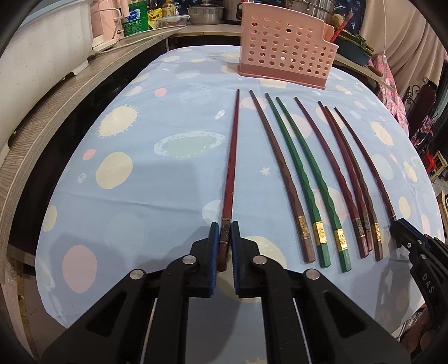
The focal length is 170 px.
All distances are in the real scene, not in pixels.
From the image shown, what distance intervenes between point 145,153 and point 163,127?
1.65 inches

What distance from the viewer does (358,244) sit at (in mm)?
117

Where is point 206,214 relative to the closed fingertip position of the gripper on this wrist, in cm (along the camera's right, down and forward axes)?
(-1.4, -0.9, 0.4)

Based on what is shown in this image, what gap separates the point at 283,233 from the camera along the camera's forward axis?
0.416 ft

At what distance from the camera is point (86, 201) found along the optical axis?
133mm

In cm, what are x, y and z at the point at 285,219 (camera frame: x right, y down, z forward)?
(5.0, 3.1, 13.3)

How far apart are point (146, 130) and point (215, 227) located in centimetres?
14.5

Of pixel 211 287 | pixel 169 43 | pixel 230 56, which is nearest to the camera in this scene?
pixel 211 287

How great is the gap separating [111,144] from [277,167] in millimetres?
192

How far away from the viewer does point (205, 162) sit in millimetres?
161

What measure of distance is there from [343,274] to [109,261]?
0.645 feet

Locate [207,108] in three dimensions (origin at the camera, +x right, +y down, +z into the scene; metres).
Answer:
(-0.021, -0.094, 0.208)

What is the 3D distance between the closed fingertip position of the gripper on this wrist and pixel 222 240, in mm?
12

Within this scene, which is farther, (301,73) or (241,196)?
(301,73)

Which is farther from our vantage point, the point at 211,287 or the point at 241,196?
the point at 241,196

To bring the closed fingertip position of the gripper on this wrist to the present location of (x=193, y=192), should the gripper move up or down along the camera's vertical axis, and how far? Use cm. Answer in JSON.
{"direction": "up", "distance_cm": 2.6}

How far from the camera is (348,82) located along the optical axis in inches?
13.39

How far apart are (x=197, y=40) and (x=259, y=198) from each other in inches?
26.34

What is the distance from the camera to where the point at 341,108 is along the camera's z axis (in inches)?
9.36

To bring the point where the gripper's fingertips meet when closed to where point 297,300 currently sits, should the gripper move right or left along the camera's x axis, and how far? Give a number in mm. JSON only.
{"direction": "right", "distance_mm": 35}

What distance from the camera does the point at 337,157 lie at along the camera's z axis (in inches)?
6.80

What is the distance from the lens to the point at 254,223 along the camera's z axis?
0.131 metres

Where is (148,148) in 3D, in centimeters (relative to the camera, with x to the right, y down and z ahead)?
(-8.1, -3.5, 16.9)

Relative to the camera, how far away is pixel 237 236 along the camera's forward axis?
0.103m

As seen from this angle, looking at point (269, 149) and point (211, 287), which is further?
point (269, 149)

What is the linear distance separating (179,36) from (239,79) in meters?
0.467

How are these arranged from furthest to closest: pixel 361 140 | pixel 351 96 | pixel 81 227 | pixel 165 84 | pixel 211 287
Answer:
1. pixel 351 96
2. pixel 165 84
3. pixel 361 140
4. pixel 81 227
5. pixel 211 287
